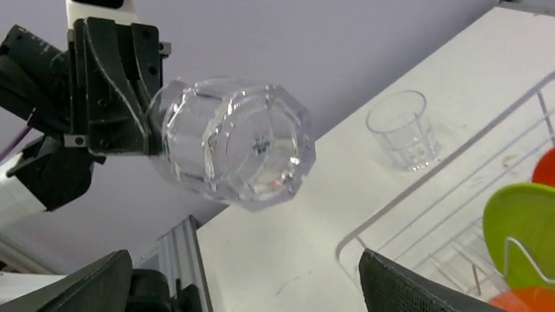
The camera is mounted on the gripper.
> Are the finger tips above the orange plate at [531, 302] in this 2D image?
Yes
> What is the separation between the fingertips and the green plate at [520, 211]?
Approx. 300 millimetres
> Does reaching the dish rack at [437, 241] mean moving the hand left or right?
Right
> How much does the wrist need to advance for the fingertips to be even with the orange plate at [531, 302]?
Approx. 38 millimetres
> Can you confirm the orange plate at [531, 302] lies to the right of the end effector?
Yes
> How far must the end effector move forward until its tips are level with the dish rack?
Approx. 187 millimetres
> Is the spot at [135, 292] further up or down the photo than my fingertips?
Down
